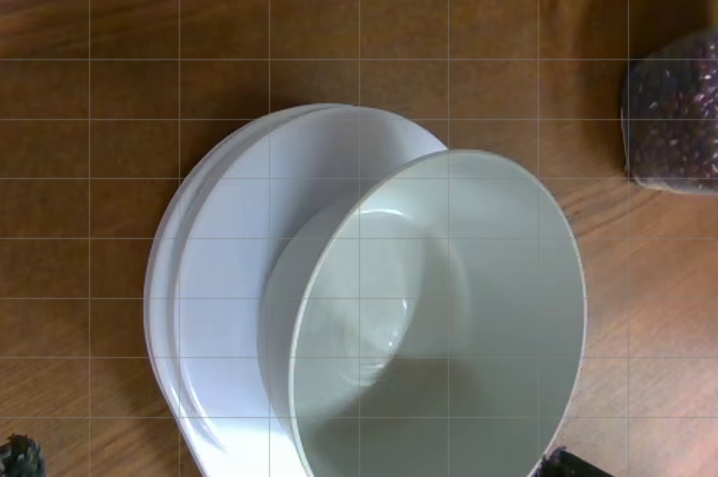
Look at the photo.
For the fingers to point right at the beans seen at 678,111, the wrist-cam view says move up.
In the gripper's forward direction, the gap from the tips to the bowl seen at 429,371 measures 105 mm.
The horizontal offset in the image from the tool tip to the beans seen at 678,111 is 210 mm to the right.
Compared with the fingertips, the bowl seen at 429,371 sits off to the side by 53 mm to the right.
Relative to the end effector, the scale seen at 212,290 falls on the left.
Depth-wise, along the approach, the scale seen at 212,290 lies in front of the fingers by 82 mm.
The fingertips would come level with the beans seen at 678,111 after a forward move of 230 mm.
